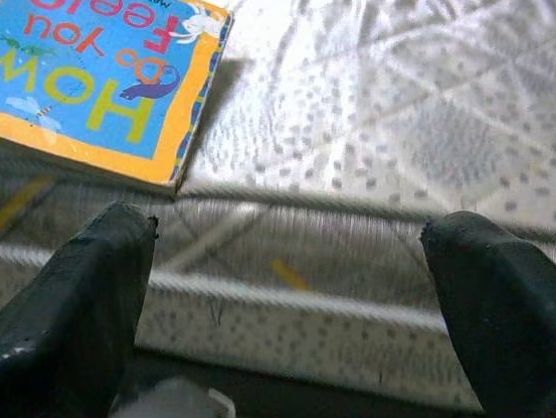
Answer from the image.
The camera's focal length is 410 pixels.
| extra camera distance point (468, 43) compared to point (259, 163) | 129mm. |
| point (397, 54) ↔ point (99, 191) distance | 304mm. |
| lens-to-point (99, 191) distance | 277mm. |
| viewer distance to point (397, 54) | 403mm. |
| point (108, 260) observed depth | 70mm. |
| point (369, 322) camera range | 294mm. |
